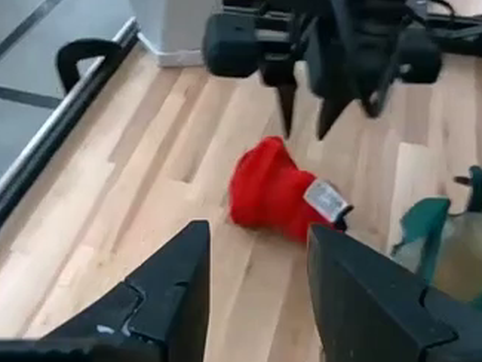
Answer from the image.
**Hey, is the glove at <279, 187> within 170 mm of your fingertips right now?**
no

